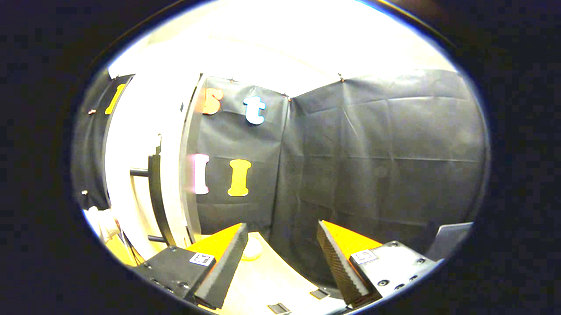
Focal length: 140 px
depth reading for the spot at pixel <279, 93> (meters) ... 1.30
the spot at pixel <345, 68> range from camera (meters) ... 1.56
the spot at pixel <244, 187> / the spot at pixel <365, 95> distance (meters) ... 1.16
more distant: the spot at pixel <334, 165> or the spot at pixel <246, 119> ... spot at pixel <246, 119>
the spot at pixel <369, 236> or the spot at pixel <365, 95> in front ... spot at pixel <369, 236>
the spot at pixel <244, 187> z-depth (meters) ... 1.12
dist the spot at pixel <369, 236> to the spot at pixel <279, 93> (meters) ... 1.54
